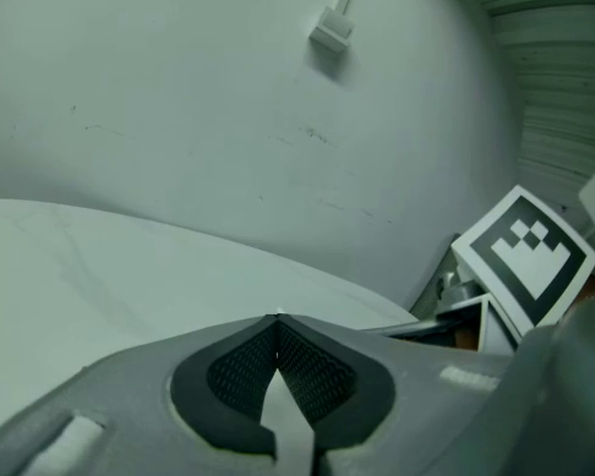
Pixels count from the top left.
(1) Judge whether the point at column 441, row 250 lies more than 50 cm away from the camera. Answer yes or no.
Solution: yes
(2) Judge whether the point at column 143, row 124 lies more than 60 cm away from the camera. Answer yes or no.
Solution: no
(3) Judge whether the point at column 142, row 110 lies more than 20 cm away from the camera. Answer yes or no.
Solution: yes
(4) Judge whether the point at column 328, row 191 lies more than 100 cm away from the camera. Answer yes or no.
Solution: no
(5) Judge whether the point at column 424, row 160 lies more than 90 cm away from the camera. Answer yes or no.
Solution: no
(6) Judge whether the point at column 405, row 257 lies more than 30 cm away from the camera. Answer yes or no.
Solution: yes
